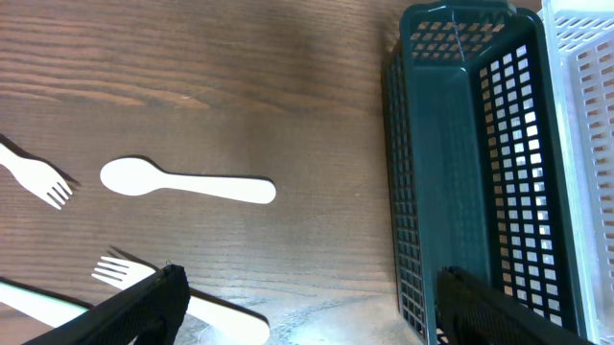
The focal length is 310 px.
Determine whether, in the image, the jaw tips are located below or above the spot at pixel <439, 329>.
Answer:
above
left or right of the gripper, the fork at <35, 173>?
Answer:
left
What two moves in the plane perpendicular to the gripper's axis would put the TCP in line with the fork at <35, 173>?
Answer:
245 millimeters to the left, 50 millimeters down
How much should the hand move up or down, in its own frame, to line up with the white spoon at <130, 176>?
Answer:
58 millimeters down
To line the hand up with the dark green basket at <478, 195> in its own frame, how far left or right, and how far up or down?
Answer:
179 millimeters to the right, 93 millimeters down
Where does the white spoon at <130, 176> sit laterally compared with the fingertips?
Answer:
165 millimeters to the left
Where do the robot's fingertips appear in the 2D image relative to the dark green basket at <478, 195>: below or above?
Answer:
below
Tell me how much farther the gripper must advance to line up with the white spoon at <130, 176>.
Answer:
185 millimeters
